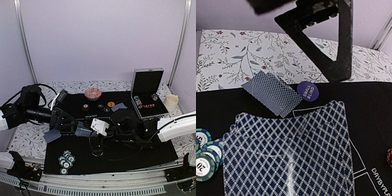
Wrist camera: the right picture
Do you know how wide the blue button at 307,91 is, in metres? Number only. 0.046
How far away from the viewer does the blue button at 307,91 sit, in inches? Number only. 15.0
